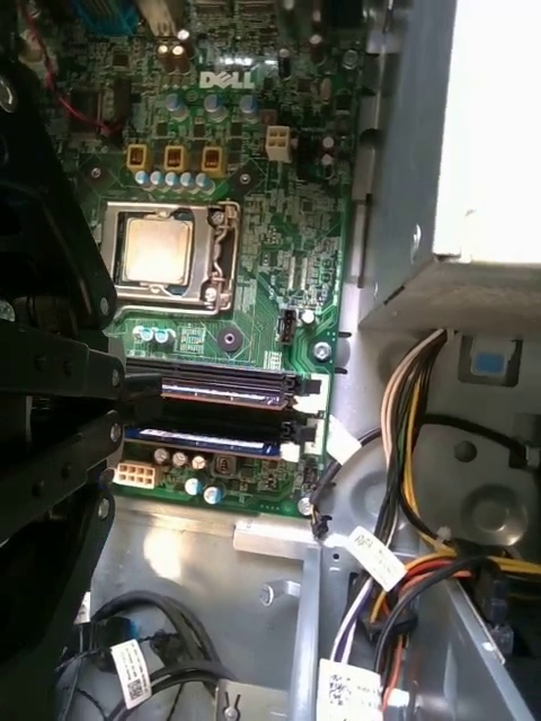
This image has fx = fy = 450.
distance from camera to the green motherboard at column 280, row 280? Approximately 20.7 cm.
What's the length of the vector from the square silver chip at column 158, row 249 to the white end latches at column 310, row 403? Approximately 10.1 cm.
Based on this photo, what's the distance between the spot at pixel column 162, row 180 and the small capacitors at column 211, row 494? Approximately 14.7 cm.
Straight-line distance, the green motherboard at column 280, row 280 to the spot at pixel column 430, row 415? Approximately 9.3 cm.
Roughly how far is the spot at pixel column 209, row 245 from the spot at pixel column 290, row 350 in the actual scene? Approximately 6.1 cm.
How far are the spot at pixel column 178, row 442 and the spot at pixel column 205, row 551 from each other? Approximately 7.4 cm.
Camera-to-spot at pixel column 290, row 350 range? Approximately 20.7 cm.
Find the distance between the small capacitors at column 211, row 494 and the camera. Approximately 20.4 cm.
